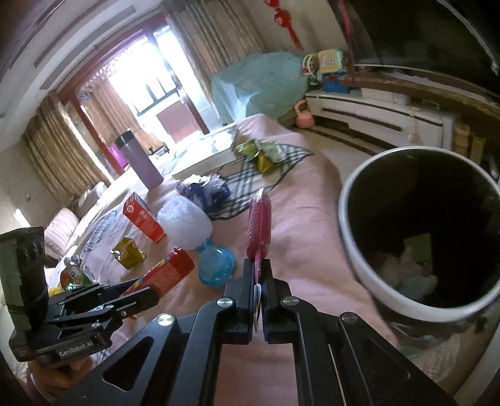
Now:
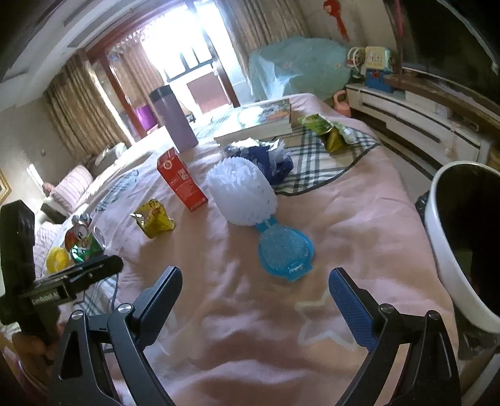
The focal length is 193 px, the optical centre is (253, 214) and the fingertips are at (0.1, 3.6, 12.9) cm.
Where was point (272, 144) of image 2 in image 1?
[206, 179]
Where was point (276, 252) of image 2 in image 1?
[207, 267]
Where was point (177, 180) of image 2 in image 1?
[140, 220]
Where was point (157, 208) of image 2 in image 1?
[130, 244]
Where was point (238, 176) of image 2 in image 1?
[175, 213]
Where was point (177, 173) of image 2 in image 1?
[139, 214]
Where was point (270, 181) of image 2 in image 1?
[207, 210]
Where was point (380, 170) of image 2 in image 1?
[302, 182]
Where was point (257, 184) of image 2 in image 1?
[189, 216]
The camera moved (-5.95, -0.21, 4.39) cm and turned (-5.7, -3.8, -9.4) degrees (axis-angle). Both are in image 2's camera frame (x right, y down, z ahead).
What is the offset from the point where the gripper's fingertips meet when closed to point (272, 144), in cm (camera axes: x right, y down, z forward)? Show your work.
Match in image 1: (206, 179)
Lens distortion: small
Corrected for the turn = (206, 179) rotated by (5.7, 3.8, 9.4) degrees = (226, 153)
Disparity in x = 226 - 272 = -46 px
Pixels from centre = 226 - 253 = -27 px
Depth = (focal length * move right - pixels from centre * move ahead) / disparity = (193 * (-5.95) - (-27) * 4.39) / (-46) = (-1148.35 - (-118.53)) / (-46) = -1029.82 / (-46) = 22.4 cm
Right of the camera ~ 2.3 cm
Down from the camera ~ -8.5 cm
From the fingertips = (right, down, depth) - fingertips = (2.3, -8.5, 22.4) - (0.1, 3.6, 12.9) = (2.2, -12.1, 9.5) cm
Would the fingertips close on that exact spot? no
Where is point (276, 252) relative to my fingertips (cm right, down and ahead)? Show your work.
Match in image 1: (207, 267)
Lens distortion: small
Corrected for the turn = (207, 267) rotated by (5.7, 3.8, 9.4) degrees = (215, 239)
Disparity in x = 215 - 276 = -61 px
Pixels from centre = 215 - 253 = -38 px
Depth = (focal length * move right - pixels from centre * move ahead) / disparity = (193 * (-5.95) - (-38) * 4.39) / (-61) = (-1148.35 - (-166.82)) / (-61) = -981.53 / (-61) = 16.1 cm
Right of the camera = (x - centre x) * depth / focal length = (276 - 253) * 16.1 / 193 = 1.9 cm
Down from the camera = (y - centre y) * depth / focal length = (252 - 214) * 16.1 / 193 = 3.2 cm
From the fingertips = (right, down, depth) - fingertips = (1.9, 3.2, 16.1) - (0.1, 3.6, 12.9) = (1.8, -0.4, 3.2) cm
Would the fingertips close on that exact spot? no
